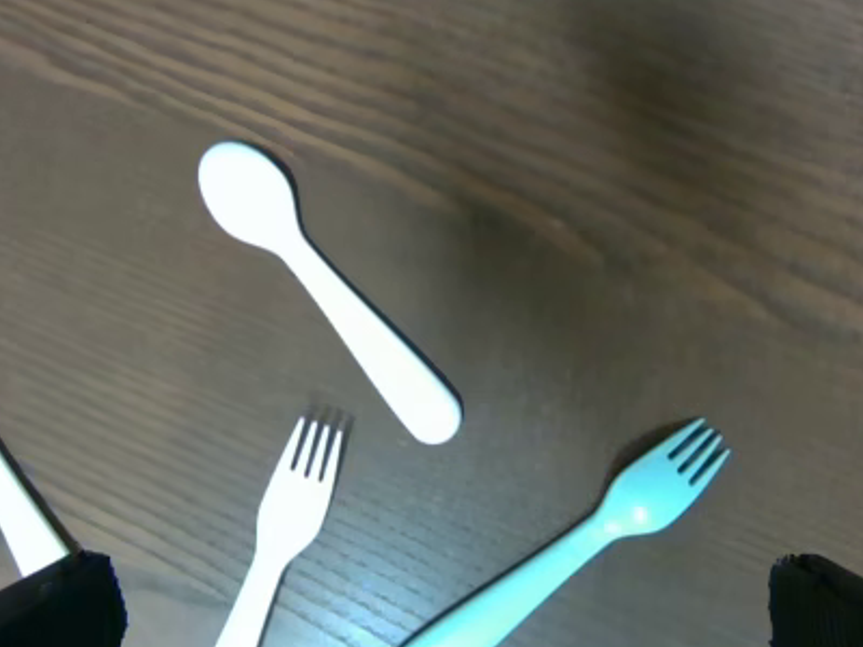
[INFO] the spoon at (247, 190) offset from fingertips along pointing direction: 22.4 centimetres
[INFO] sideways offset of the spoon at (247, 190) from fingertips: left by 8.0 centimetres
